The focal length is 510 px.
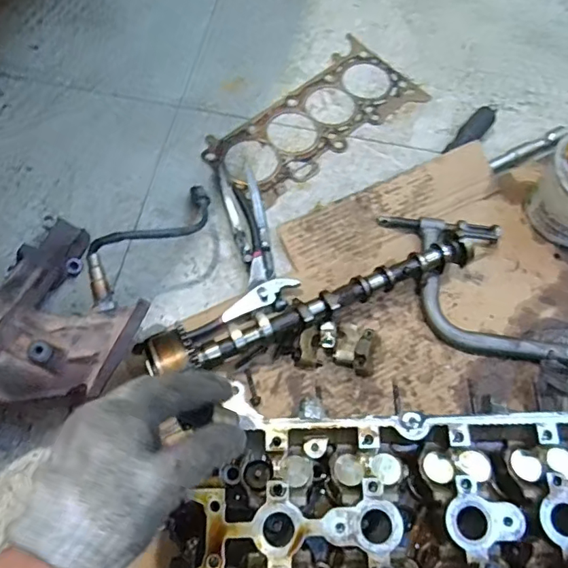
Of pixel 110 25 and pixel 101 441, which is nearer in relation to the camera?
pixel 101 441

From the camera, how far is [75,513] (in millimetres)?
269

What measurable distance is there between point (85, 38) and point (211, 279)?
1.481ft

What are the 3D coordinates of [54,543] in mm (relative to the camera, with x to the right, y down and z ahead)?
(-118, 133, 261)

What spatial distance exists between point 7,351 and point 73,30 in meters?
0.564

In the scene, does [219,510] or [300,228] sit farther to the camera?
[300,228]

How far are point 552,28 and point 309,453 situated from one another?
79.8cm

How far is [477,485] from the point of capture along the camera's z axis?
0.409 meters

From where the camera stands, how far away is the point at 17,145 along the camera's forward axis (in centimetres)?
67.8

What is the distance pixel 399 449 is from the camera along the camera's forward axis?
1.464 feet

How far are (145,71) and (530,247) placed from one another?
590 millimetres

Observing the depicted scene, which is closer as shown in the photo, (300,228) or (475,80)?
(300,228)

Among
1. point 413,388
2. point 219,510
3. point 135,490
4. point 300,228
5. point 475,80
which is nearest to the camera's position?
point 135,490

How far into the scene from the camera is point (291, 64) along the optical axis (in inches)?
30.36

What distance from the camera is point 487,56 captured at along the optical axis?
2.615 ft

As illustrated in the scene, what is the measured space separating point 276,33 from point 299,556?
0.725 metres

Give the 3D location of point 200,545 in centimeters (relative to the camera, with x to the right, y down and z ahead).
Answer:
(-6.3, 19.7, 38.5)

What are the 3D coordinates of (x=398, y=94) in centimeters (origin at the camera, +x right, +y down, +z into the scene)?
(16.9, -28.1, 75.4)

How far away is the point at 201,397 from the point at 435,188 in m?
0.453

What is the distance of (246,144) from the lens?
2.308ft

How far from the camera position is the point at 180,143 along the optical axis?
0.697 meters

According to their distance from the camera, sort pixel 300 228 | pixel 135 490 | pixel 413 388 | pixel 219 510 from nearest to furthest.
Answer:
pixel 135 490 < pixel 219 510 < pixel 413 388 < pixel 300 228

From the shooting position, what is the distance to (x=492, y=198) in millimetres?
674
